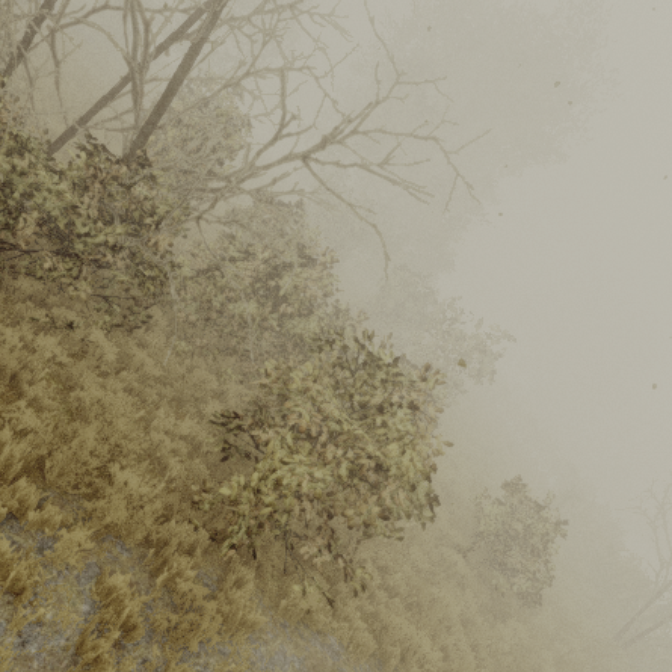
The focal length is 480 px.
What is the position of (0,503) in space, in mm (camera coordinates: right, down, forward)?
(-2958, 1483, 4020)

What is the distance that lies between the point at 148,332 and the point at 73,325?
4.71 ft

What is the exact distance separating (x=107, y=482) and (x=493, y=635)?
25.7ft

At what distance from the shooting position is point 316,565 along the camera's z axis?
7043mm

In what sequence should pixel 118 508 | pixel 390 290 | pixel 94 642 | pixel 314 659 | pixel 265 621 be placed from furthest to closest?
pixel 390 290 > pixel 314 659 > pixel 265 621 > pixel 118 508 > pixel 94 642

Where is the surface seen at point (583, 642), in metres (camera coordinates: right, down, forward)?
(6.26, 7.82, 12.24)

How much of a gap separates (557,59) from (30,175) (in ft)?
98.3

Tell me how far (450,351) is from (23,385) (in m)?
15.0

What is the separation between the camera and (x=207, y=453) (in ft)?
23.6

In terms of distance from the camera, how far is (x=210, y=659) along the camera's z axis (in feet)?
15.3

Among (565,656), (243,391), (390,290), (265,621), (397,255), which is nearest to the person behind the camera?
(265,621)

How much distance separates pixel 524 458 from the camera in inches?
1067

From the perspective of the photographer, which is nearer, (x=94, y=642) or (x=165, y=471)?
(x=94, y=642)

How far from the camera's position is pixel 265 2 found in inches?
313

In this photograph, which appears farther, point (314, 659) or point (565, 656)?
point (565, 656)

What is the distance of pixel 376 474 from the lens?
6.25 metres

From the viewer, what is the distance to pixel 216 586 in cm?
546

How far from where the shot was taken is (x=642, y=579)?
18354mm

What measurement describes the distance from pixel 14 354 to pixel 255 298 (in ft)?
15.3
